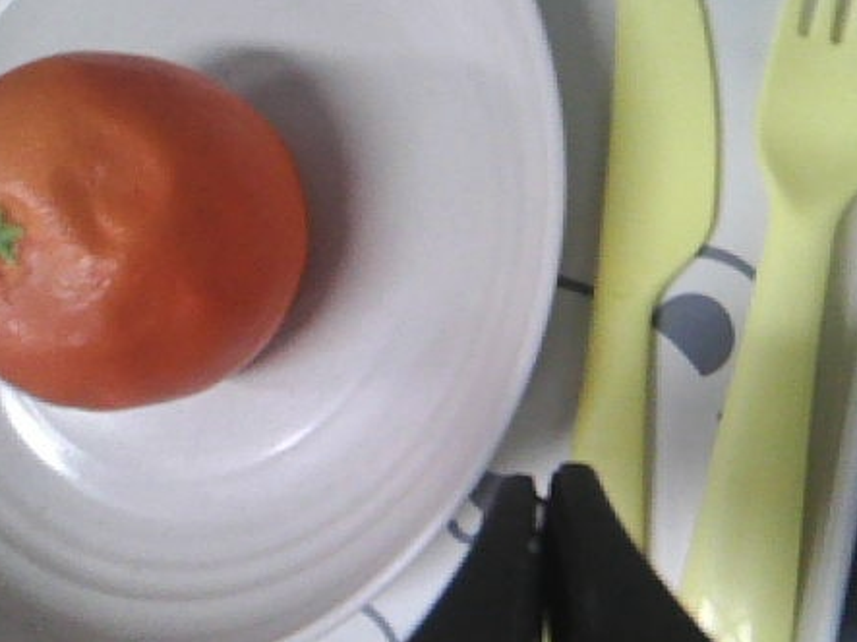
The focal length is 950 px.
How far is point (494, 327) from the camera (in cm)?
19.8
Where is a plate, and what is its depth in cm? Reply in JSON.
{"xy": [171, 546], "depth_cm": 21.7}
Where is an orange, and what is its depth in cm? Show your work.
Pixel: (118, 209)
Endpoints: (118, 55), (118, 407)
Apparent size = 407 - 55 = 352 px
Actual size ≈ 6.5 cm
Distance from the camera = focal length · actual size / apparent size = 950 · 6.5 / 352 = 17.5 cm
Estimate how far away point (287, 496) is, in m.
0.21
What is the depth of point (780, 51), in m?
0.18
